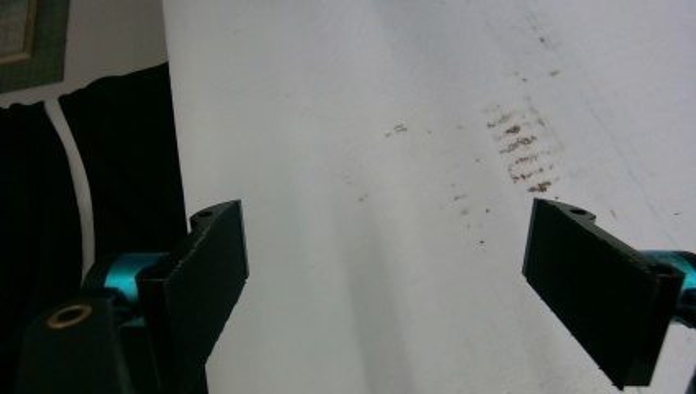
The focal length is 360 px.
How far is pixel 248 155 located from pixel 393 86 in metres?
0.121

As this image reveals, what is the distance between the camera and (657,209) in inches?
9.02

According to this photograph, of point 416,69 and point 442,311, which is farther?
point 416,69

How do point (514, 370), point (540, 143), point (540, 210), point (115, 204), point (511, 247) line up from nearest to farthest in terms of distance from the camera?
point (540, 210)
point (514, 370)
point (511, 247)
point (540, 143)
point (115, 204)

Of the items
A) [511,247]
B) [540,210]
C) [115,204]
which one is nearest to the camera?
[540,210]

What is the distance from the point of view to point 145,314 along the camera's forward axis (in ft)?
0.212

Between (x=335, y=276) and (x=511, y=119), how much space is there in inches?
6.63

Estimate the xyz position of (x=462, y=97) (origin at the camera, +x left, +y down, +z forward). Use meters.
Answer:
(-0.086, -0.074, 0.267)

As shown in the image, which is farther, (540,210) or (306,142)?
(306,142)

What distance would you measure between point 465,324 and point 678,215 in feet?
0.510

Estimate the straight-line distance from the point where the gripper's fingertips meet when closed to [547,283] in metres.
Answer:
0.050

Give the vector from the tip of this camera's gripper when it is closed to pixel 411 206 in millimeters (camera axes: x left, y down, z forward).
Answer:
(-34, 0, 129)

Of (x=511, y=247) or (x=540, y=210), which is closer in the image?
(x=540, y=210)

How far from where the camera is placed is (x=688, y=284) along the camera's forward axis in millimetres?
69

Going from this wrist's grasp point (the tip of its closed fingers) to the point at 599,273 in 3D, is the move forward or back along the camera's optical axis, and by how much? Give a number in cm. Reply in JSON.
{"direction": "back", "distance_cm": 3.7}

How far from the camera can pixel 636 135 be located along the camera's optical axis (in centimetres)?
24.7

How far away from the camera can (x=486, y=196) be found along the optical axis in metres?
0.240

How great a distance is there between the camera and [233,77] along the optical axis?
0.287m

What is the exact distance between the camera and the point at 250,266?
235 mm

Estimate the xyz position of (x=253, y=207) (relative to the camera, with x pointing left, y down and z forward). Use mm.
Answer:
(65, 8, 249)

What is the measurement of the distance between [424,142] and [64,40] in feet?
4.761

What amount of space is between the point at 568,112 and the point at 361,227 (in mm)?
172

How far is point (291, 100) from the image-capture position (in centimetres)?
27.6

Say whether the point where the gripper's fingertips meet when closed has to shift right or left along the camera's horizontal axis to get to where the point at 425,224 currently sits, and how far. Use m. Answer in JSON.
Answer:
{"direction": "right", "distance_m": 0.043}

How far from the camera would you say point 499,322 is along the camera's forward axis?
213 millimetres

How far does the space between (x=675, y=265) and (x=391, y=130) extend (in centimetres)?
20.2

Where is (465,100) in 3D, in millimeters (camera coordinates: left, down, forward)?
(-88, -71, 265)
